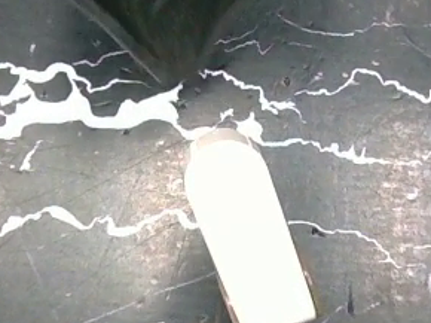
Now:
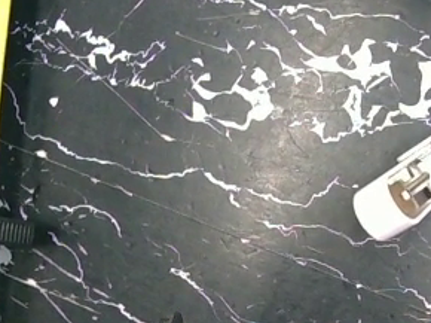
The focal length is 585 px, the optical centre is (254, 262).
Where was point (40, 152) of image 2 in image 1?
out of view
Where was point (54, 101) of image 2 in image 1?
out of view
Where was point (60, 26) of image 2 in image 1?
out of view
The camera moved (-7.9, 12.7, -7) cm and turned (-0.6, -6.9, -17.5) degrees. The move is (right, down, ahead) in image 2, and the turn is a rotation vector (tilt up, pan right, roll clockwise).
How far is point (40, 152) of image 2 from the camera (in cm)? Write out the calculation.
In image 1: out of view, so can't triangulate
Estimated depth ≈ 29.3 cm
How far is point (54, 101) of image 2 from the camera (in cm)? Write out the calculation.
In image 1: out of view, so can't triangulate
Estimated depth ≈ 29.1 cm
